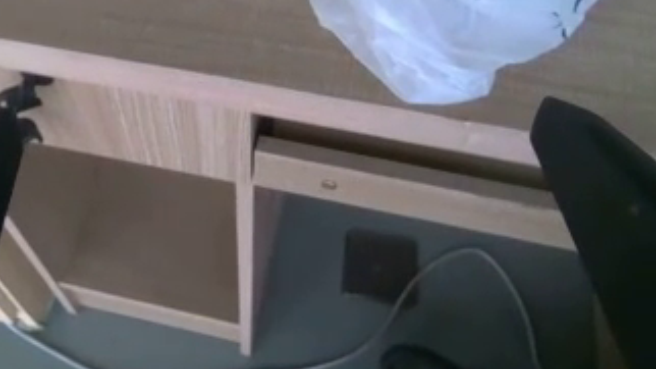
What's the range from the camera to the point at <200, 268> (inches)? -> 36.5
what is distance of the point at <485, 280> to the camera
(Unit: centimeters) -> 109.0
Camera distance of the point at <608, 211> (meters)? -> 0.114
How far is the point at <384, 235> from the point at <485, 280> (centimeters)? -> 16.5
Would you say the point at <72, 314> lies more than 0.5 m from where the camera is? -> Yep.
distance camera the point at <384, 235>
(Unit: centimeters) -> 110.6
